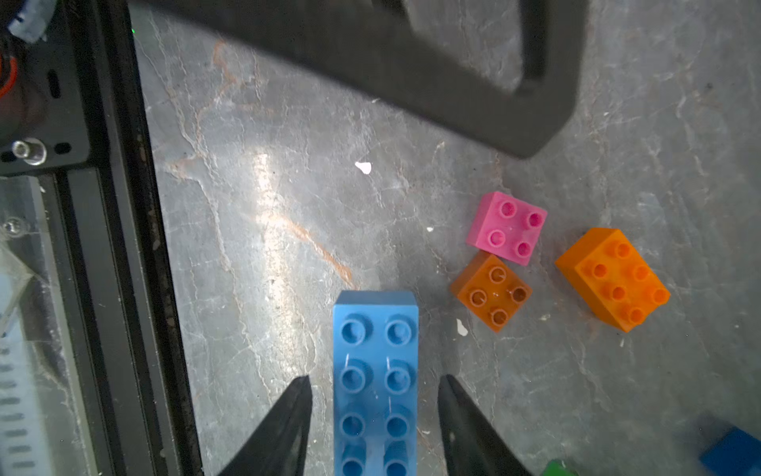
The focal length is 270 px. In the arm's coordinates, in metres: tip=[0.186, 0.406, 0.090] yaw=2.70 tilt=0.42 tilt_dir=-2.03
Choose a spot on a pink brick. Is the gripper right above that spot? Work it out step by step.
Pink brick: pixel (507, 228)
Where the gripper would land: (374, 389)
Offset right in the picture ≈ 0.075 m
Offset up in the picture ≈ 0.053 m
Picture right, in the arm's axes = (cos(yaw), sin(yaw)) = (cos(2.70), sin(2.70)) = (-0.904, 0.427)
Picture up, in the arm's axes = (-sin(yaw), cos(yaw)) = (-0.427, -0.904)
Move = offset right × picture right + offset up × picture up = 0.075 × (-0.904, 0.427) + 0.053 × (-0.427, -0.904) = (-0.090, -0.016) m
Goal = tip + move = (0.186, 0.406) + (-0.090, -0.016) = (0.096, 0.390) m
Distance to move = √((-0.090)² + (-0.016)²) = 0.091 m
Lined up (within 0.02 m)? 0.091 ≥ 0.02, so no
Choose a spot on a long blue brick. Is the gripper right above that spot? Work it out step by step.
Long blue brick: pixel (374, 355)
Where the gripper would land: (374, 389)
Offset right in the picture ≈ -0.001 m
Offset up in the picture ≈ 0.013 m
Picture right, in the arm's axes = (cos(yaw), sin(yaw)) = (cos(2.70), sin(2.70)) = (-0.904, 0.427)
Picture up, in the arm's axes = (-sin(yaw), cos(yaw)) = (-0.427, -0.904)
Move = offset right × picture right + offset up × picture up = -0.001 × (-0.904, 0.427) + 0.013 × (-0.427, -0.904) = (-0.005, -0.012) m
Goal = tip + move = (0.186, 0.406) + (-0.005, -0.012) = (0.181, 0.394) m
Distance to move = √((-0.005)² + (-0.012)²) = 0.013 m
Lined up (within 0.02 m)? 0.013 < 0.02, so yes
